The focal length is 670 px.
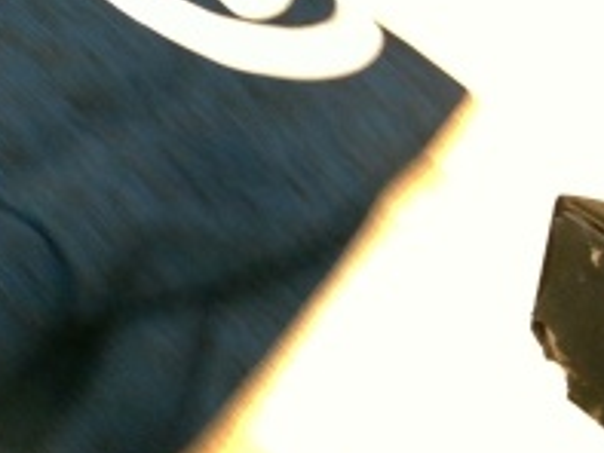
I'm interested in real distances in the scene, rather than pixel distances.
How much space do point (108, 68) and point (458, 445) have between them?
0.135 metres

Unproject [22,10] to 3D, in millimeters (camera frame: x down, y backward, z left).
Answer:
(-67, -190, 85)

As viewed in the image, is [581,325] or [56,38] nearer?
[581,325]

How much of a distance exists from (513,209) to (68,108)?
12.7 cm

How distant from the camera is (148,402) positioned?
0.158 meters

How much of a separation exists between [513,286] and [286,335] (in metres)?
0.062

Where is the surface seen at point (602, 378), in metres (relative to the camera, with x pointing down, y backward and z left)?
(0.018, -0.092, -0.036)

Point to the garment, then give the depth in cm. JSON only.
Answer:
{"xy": [22, 163], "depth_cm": 16.8}

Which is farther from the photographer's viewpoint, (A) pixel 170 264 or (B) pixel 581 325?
(A) pixel 170 264

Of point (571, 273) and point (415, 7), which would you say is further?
point (415, 7)

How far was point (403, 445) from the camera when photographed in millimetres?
167

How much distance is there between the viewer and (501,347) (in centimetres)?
18.1

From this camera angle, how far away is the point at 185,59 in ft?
0.650

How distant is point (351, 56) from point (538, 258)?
0.258ft

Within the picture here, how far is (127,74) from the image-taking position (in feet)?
0.619

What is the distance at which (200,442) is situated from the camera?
0.158 m

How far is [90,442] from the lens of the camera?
15.2 cm

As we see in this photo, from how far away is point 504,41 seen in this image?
226 mm
